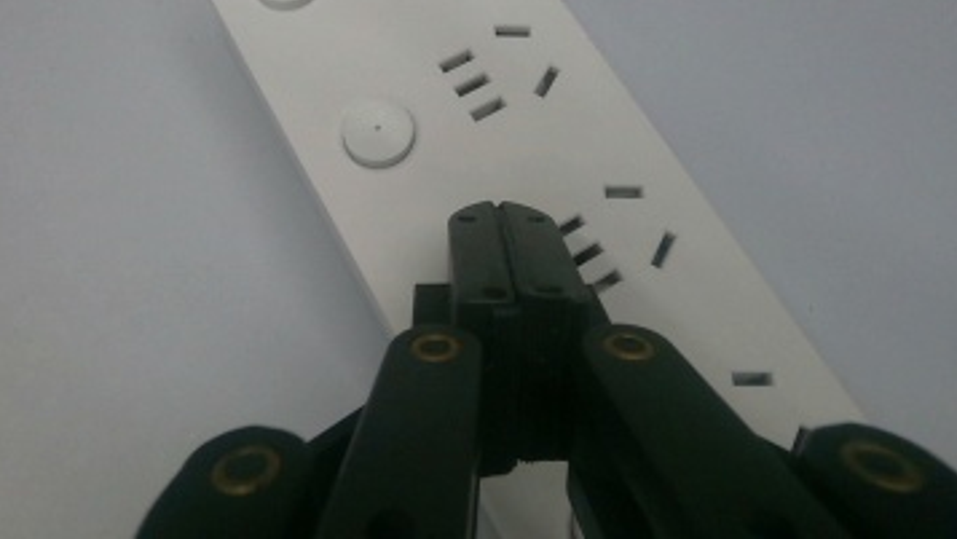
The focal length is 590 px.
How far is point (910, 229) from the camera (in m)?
0.149
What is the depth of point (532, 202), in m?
0.113
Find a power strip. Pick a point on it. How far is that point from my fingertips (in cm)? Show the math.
Where the fingertips would meet: at (476, 250), depth ≈ 11.2 cm
Power strip: at (449, 100), depth ≈ 11.8 cm
Forward = object depth - fingertip depth = 11.8 - 11.2 = 0.6 cm
Right of the fingertips ≈ -0.5 cm
Down from the fingertips ≈ -3.0 cm
Straight-line distance = √(forward² + right² + down²) = √(0.6² + (-0.5)² + (-3.0)²) = 3.1 cm
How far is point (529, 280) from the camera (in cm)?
7.5
